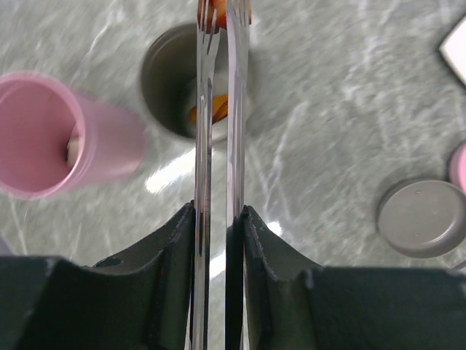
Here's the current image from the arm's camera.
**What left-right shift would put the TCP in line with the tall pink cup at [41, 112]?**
0.207 meters to the left

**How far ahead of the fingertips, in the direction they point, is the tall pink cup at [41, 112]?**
~0.168 meters

